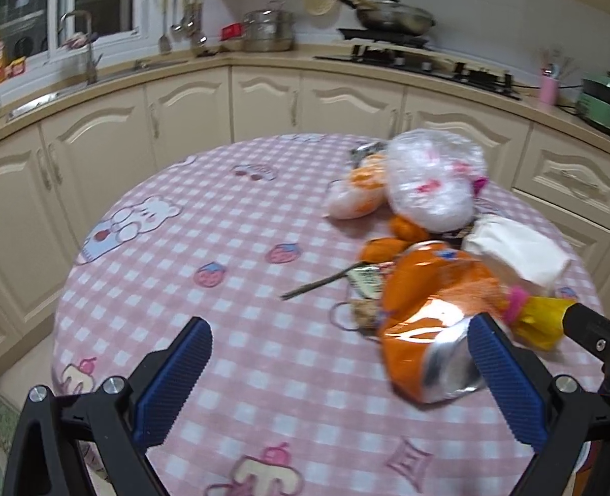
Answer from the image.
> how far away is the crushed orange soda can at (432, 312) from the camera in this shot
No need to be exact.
roughly 18 centimeters
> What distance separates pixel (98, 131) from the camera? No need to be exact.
roughly 85 centimeters
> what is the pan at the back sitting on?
the pan is on the black gas stove.
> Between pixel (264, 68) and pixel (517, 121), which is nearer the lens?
pixel (517, 121)
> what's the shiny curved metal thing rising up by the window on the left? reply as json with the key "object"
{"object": "faucet"}
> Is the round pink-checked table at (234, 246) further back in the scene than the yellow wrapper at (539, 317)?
yes
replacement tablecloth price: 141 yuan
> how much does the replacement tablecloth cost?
141 yuan
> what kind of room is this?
it's a kitchen with cream cabinets along the walls.
